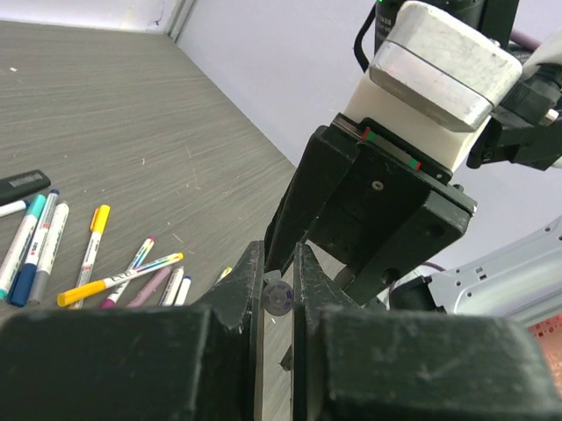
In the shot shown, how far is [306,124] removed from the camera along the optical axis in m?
0.777

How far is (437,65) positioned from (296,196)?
83 millimetres

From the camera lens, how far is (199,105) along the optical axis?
0.693 metres

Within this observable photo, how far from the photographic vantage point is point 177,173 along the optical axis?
21.10 inches

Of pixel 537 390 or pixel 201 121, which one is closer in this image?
pixel 537 390

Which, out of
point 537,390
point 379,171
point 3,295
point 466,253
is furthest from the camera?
point 466,253

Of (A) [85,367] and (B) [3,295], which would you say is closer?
(A) [85,367]

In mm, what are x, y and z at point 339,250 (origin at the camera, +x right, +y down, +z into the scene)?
(34, 23, 202)

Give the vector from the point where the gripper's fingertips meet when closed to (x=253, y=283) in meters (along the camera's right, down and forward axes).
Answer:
(-0.006, 0.003, -0.052)

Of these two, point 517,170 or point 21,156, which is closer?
point 21,156

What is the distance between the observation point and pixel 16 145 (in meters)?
0.404

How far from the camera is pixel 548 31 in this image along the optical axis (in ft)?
1.747

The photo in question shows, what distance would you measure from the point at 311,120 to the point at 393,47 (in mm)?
677

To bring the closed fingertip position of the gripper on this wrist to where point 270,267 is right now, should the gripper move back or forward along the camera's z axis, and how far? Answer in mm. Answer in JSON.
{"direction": "forward", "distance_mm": 30}

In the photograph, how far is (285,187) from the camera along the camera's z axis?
0.693 metres

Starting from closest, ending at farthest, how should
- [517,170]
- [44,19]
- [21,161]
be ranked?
[21,161] < [44,19] < [517,170]

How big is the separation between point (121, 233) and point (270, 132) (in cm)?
47.3

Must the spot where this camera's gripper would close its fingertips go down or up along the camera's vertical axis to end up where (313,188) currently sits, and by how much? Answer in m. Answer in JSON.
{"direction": "up", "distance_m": 0.028}

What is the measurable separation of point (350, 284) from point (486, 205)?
62.9 cm

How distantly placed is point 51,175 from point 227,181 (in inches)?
10.32

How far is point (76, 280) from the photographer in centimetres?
35.1

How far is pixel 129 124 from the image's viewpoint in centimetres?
53.8

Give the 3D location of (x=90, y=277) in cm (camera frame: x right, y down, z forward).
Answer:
(-20.2, 6.9, 36.0)

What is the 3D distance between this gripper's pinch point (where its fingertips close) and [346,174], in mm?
52

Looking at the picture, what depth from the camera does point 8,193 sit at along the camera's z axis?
0.350 m

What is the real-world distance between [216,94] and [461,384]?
799 mm

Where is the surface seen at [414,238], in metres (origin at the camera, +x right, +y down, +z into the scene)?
(0.060, 0.012, 0.153)
